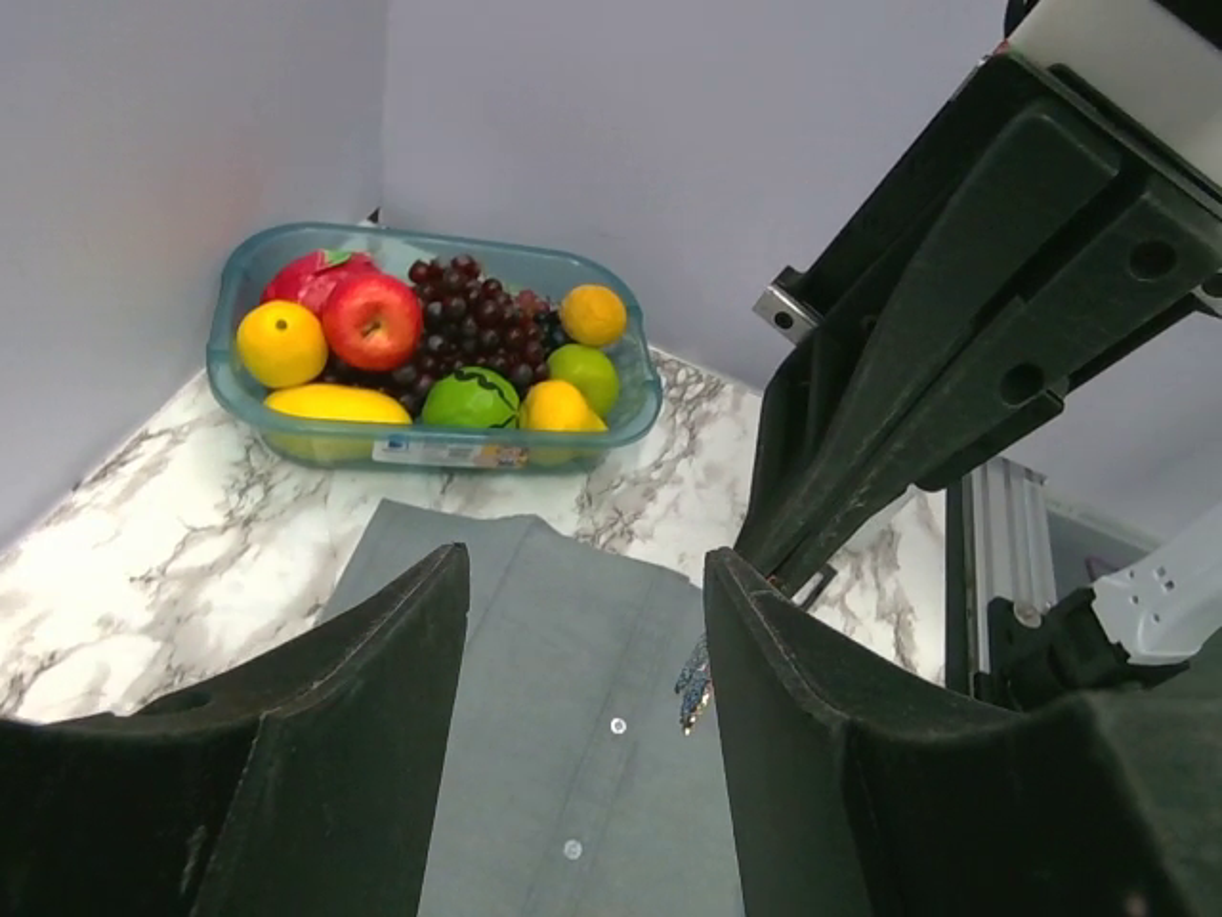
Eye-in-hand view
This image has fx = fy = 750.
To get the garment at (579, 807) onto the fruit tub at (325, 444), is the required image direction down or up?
up
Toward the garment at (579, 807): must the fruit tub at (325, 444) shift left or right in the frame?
right
